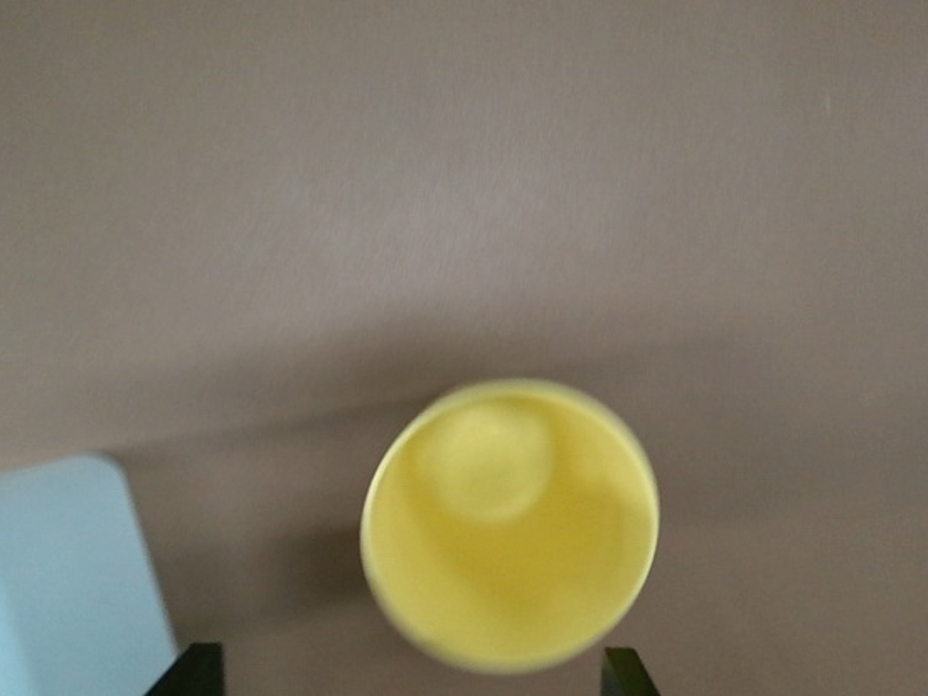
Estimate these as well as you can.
| the yellow cup left or right of hand | right |
| fingertips to the yellow cup along approach axis | 0.08 metres |
| Up or down in image to aim the jaws at the yellow cup | up |
